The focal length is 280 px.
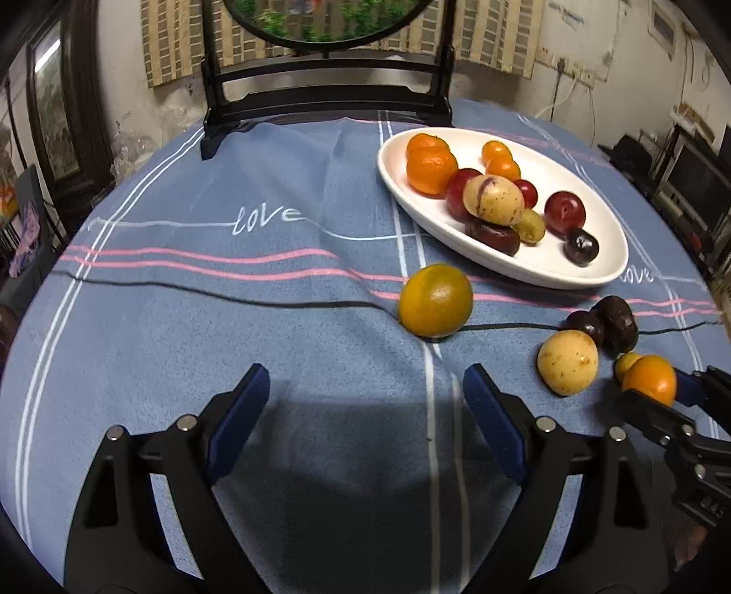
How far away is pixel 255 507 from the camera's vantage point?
9.0 centimetres

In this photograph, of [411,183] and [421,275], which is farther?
[411,183]

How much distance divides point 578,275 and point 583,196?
0.139 meters

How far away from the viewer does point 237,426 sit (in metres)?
0.078

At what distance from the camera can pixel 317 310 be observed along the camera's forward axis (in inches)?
6.21

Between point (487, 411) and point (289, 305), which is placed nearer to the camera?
point (487, 411)

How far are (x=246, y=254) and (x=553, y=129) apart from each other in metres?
0.646

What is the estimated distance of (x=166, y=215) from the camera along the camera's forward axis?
0.215 meters

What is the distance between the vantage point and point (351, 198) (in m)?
0.230

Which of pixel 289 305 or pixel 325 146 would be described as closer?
pixel 289 305

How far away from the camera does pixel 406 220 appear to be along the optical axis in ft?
0.679

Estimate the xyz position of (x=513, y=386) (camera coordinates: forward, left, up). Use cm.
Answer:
(13.5, -8.3, -5.4)

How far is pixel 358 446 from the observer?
0.114 meters

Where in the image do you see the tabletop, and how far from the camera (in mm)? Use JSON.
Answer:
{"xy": [183, 320], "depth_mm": 149}

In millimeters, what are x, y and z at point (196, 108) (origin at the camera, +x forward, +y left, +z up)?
(817, 691, 744)

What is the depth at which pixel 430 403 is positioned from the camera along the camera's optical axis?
127mm

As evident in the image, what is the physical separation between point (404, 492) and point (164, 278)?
0.203 metres

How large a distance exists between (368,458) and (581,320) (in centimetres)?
14.9
